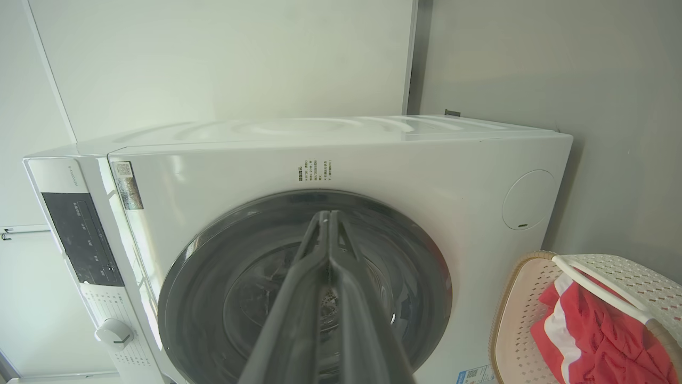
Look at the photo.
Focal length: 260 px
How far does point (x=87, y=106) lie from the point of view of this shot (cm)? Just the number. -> 76.2
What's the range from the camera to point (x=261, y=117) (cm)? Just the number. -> 85.2
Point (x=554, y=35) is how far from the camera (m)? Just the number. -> 0.459
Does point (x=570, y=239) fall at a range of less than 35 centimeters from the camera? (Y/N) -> N
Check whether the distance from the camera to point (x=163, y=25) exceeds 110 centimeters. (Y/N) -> N
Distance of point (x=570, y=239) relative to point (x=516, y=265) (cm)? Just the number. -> 15.7
